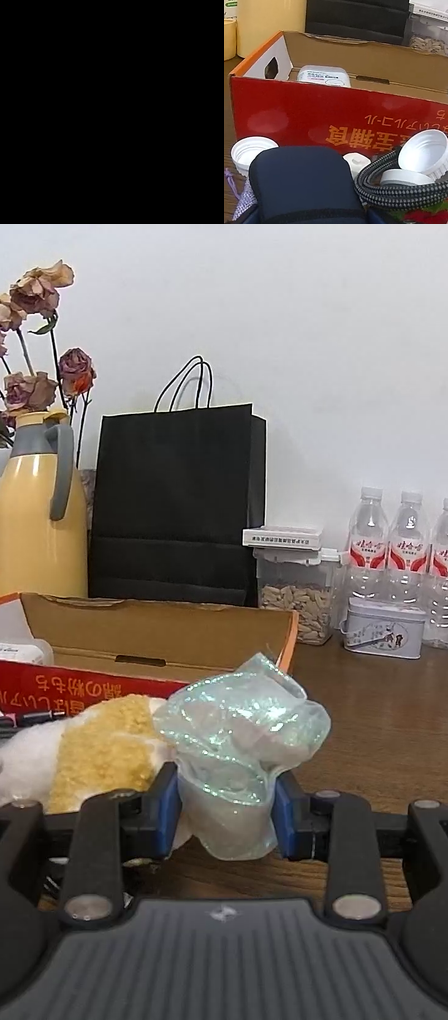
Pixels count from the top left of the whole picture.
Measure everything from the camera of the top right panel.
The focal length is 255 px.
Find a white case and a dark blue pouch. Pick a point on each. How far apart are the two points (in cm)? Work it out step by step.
White case: pixel (323, 77), depth ≈ 28.6 cm
Dark blue pouch: pixel (307, 192), depth ≈ 14.5 cm
Difference in the image plane ≈ 10.8 cm
Depth difference = 28.6 - 14.5 = 14.1 cm
Distance = √(difference in the image plane² + depth difference²) = √(10.8² + 14.1²) = 17.8 cm
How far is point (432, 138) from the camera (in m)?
0.17
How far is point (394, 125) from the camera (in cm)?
21.4
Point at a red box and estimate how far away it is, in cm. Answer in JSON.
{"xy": [351, 121], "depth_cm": 21.5}
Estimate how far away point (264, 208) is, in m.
0.14
